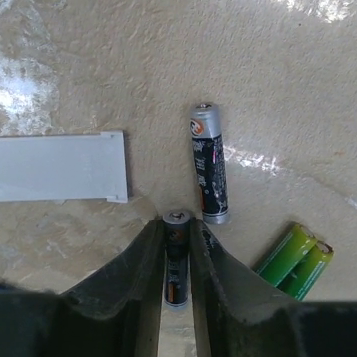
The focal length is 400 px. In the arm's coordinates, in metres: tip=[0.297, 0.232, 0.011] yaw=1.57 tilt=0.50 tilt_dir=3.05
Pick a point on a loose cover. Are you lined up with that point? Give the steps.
Loose cover: at (35, 167)
Where the gripper would land: (174, 227)
Gap right in the picture ≈ -0.049 m
Gap up in the picture ≈ 0.024 m
Picture right, in the arm's axes = (cos(yaw), sin(yaw)) = (cos(1.57), sin(1.57)) = (0.001, 1.000)
Picture up, in the arm's axes = (-sin(yaw), cos(yaw)) = (-1.000, 0.001)
Move = gap right × picture right + gap up × picture up = -0.049 × (0.001, 1.000) + 0.024 × (-1.000, 0.001) = (-0.024, -0.049) m
Target = tip + move = (0.297, 0.232) + (-0.024, -0.049) = (0.273, 0.183) m
Distance to move = √((-0.024)² + (-0.049)²) = 0.055 m
Lined up (within 0.02 m)? 0.055 ≥ 0.02, so no
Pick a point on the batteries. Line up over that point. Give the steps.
Batteries: at (209, 164)
Where the gripper would land: (174, 227)
Gap right in the picture ≈ 0.011 m
Gap up in the picture ≈ 0.027 m
Picture right, in the arm's axes = (cos(yaw), sin(yaw)) = (cos(1.57), sin(1.57)) = (0.001, 1.000)
Picture up, in the arm's axes = (-sin(yaw), cos(yaw)) = (-1.000, 0.001)
Move = gap right × picture right + gap up × picture up = 0.011 × (0.001, 1.000) + 0.027 × (-1.000, 0.001) = (-0.027, 0.011) m
Target = tip + move = (0.297, 0.232) + (-0.027, 0.011) = (0.270, 0.243) m
Distance to move = √((-0.027)² + 0.011²) = 0.029 m
Lined up to begin with (within 0.02 m)? 0.029 ≥ 0.02, so no
